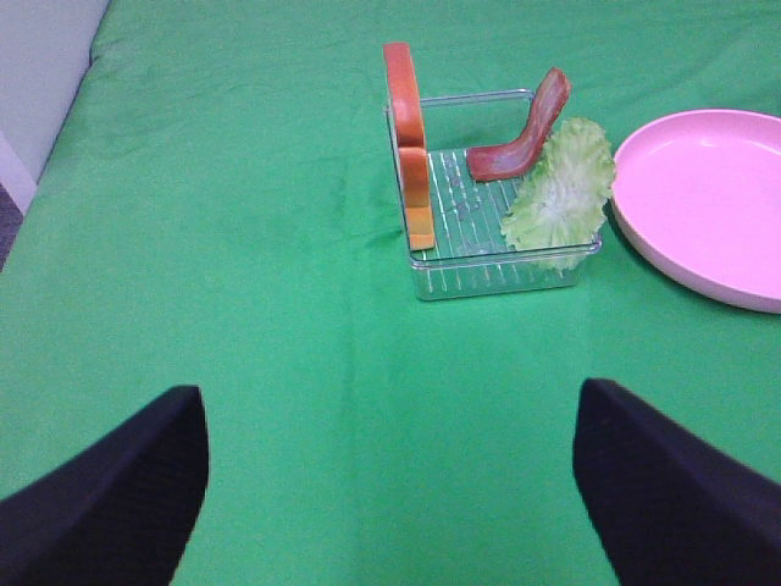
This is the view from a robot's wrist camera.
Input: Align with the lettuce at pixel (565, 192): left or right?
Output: With the gripper as reference, the lettuce at pixel (565, 192) sits to the right.
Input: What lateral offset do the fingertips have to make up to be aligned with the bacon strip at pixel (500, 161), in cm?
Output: The lateral move that lines the hand up with the bacon strip at pixel (500, 161) is 10.7 cm right.
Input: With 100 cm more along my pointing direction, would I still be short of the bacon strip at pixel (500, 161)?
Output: no
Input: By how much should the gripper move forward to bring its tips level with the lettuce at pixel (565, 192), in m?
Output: Depth-wise, along the approach, the lettuce at pixel (565, 192) lies in front of the fingers by 0.345 m.
